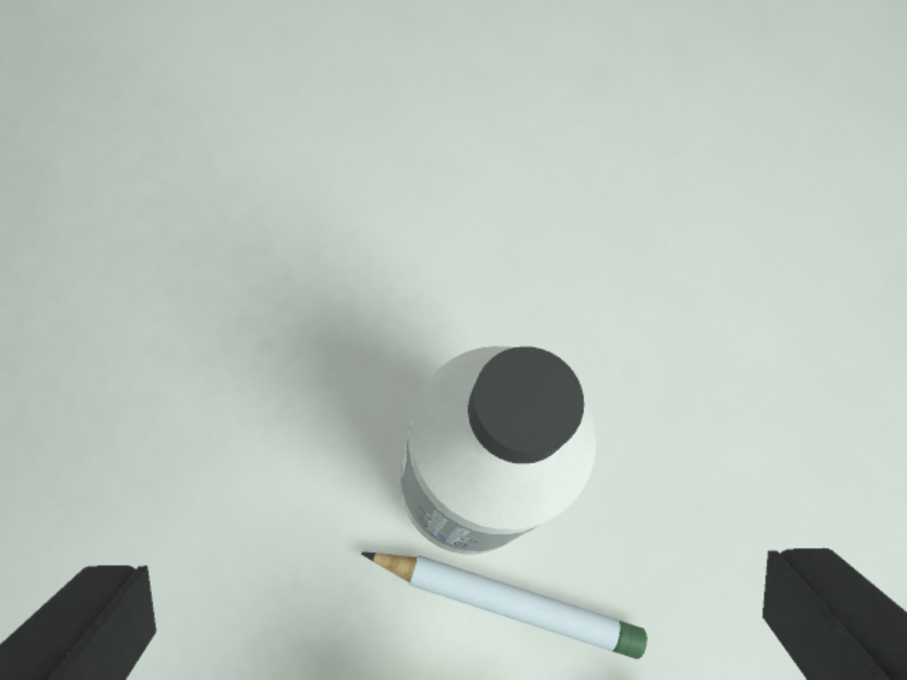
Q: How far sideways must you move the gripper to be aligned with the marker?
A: Right: 25 mm.
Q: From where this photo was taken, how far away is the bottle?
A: ~189 mm.
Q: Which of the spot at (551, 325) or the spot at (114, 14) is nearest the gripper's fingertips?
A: The spot at (551, 325).
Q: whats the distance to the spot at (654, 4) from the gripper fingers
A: ~408 mm.
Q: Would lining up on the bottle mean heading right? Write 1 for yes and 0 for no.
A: 1
